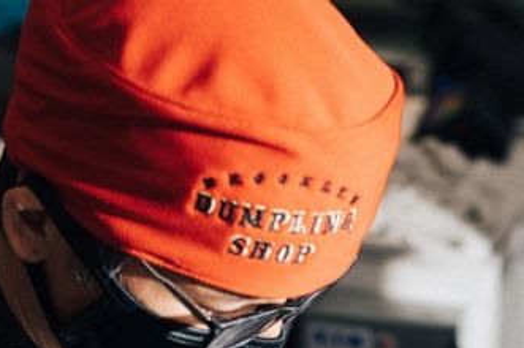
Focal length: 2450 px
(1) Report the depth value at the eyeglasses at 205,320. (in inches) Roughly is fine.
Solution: 64 in
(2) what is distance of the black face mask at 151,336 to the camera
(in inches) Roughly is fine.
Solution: 64 in
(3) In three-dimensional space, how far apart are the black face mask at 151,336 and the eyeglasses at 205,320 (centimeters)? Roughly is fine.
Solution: 4 cm
